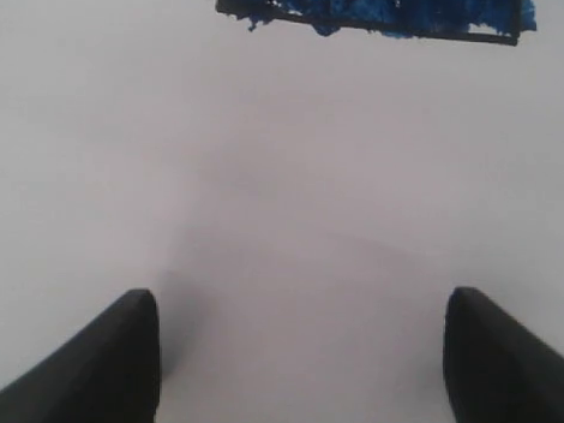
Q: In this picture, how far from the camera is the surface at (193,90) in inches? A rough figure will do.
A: 6
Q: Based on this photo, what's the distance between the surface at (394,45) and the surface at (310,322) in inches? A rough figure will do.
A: 3
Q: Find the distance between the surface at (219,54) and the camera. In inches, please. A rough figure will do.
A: 6
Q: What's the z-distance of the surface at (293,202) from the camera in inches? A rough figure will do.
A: 6
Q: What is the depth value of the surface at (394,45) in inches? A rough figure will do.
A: 6
